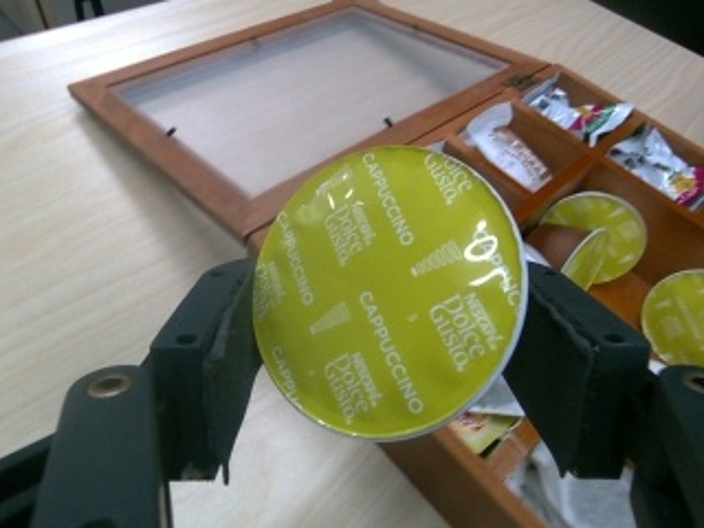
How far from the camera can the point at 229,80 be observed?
333mm

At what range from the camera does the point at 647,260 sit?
279 millimetres

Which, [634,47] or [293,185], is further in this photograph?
[634,47]

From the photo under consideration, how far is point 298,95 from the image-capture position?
337 mm

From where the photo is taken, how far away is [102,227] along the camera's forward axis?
0.825 ft

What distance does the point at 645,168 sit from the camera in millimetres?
290

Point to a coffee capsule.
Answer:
(390, 291)

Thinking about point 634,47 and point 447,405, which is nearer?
point 447,405

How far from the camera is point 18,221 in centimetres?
24.5

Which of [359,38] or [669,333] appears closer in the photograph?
[669,333]

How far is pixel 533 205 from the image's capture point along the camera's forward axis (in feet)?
0.785

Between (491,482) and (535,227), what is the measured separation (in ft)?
0.465

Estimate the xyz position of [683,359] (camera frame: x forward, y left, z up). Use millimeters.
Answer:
(245, -166, -48)

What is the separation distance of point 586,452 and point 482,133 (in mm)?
226

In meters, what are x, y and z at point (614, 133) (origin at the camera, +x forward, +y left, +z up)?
(0.291, -0.157, 0.078)

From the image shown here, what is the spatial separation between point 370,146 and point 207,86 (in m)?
0.142

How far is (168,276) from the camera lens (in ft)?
0.789

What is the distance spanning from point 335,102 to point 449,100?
89 millimetres
